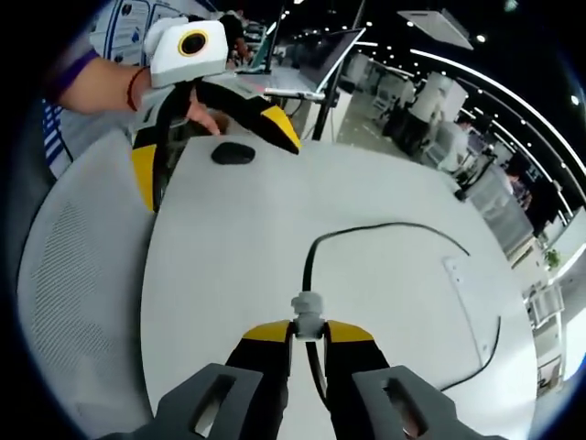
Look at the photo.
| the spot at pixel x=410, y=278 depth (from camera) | 0.309 m |
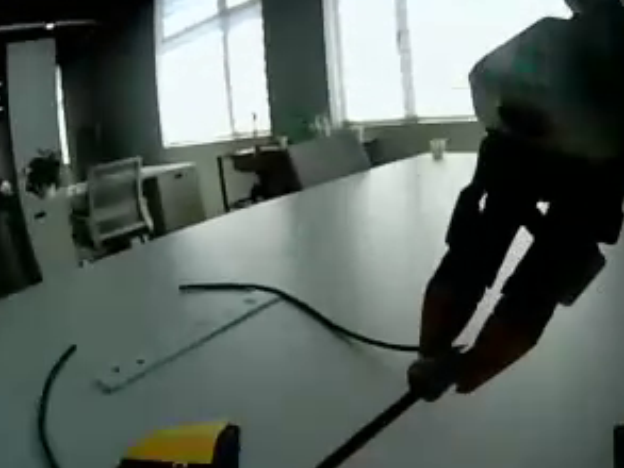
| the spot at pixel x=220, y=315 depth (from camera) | 0.634 m |
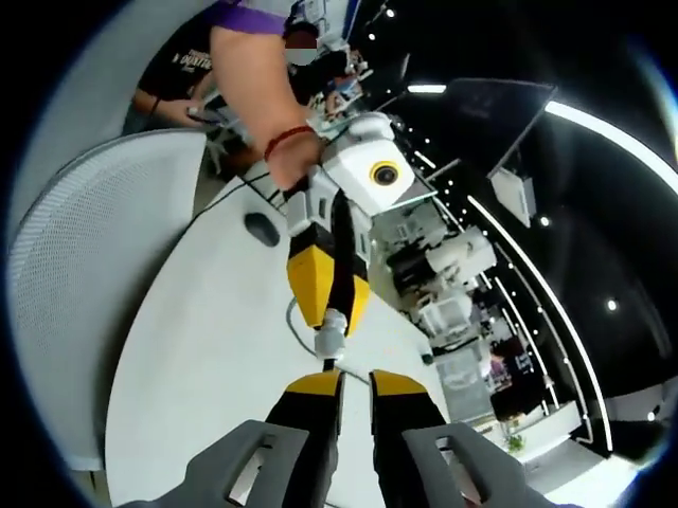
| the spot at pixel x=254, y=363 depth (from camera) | 0.300 m |
